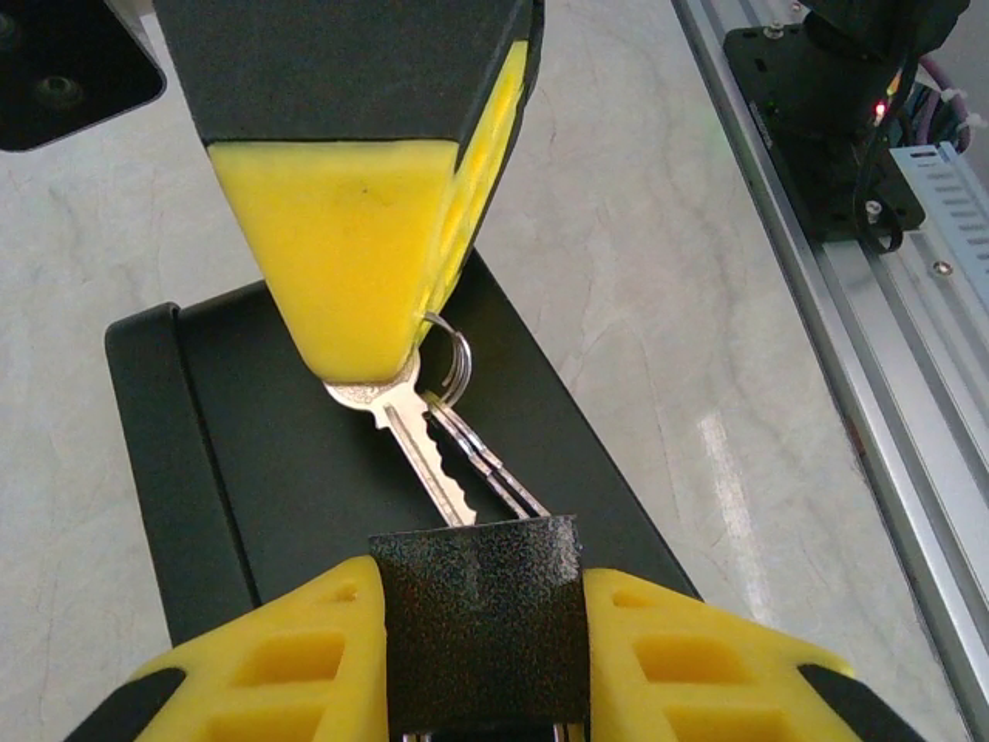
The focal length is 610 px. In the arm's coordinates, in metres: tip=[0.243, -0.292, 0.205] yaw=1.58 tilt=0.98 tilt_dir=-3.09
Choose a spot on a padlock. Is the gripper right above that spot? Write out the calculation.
Padlock: at (482, 611)
Where the gripper would land: (490, 602)
Offset right in the picture ≈ -0.001 m
Offset up in the picture ≈ -0.003 m
Picture right, in the arm's axes = (cos(yaw), sin(yaw)) = (cos(1.58), sin(1.58)) = (-0.009, 1.000)
Picture up, in the arm's axes = (-sin(yaw), cos(yaw)) = (-1.000, -0.009)
Move = offset right × picture right + offset up × picture up = -0.001 × (-0.009, 1.000) + (-0.003) × (-1.000, -0.009) = (0.003, -0.001) m
New position = tip + move = (0.243, -0.292) + (0.003, -0.001) = (0.246, -0.293) m
Distance to move = √(0.003² + (-0.001)²) = 0.003 m
Lined up (within 0.02 m)? 0.003 < 0.02, so yes
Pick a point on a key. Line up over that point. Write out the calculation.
Key: at (419, 447)
Where the gripper would land: (490, 602)
Offset right in the picture ≈ -0.012 m
Offset up in the picture ≈ 0.023 m
Picture right, in the arm's axes = (cos(yaw), sin(yaw)) = (cos(1.58), sin(1.58)) = (-0.009, 1.000)
Picture up, in the arm's axes = (-sin(yaw), cos(yaw)) = (-1.000, -0.009)
Move = offset right × picture right + offset up × picture up = -0.012 × (-0.009, 1.000) + 0.023 × (-1.000, -0.009) = (-0.023, -0.012) m
New position = tip + move = (0.243, -0.292) + (-0.023, -0.012) = (0.220, -0.304) m
Distance to move = √((-0.023)² + (-0.012)²) = 0.026 m
Lined up to begin with (within 0.02 m)? 0.026 ≥ 0.02, so no
